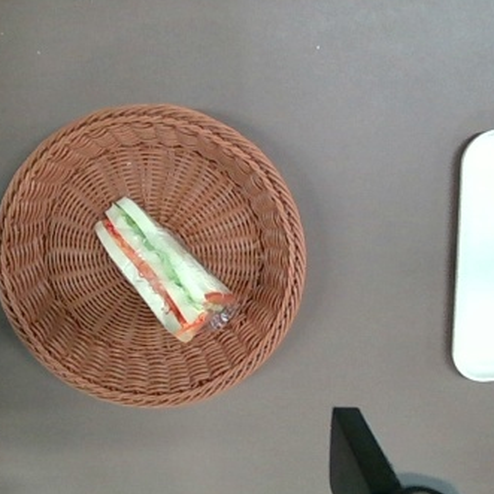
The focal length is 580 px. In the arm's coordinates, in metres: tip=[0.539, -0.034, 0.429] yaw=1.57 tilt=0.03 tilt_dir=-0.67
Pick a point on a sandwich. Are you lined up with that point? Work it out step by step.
Sandwich: at (164, 270)
Spot straight below the gripper: (200, 205)
Error right in the picture ~ -0.029 m
Error up in the picture ~ -0.045 m
Picture right, in the arm's axes = (cos(yaw), sin(yaw)) = (cos(1.57), sin(1.57)) = (0.001, 1.000)
Picture up, in the arm's axes = (-sin(yaw), cos(yaw)) = (-1.000, 0.001)
Move = error right * picture right + error up * picture up = -0.029 * (0.001, 1.000) + (-0.045) * (-1.000, 0.001) = (0.045, -0.029) m
Goal = tip + move = (0.539, -0.034) + (0.045, -0.029) = (0.584, -0.063) m
Distance to move = sqrt(0.045**2 + (-0.029)**2) = 0.054 m
Lined up (within 0.02 m)? 0.054 >= 0.02, so no
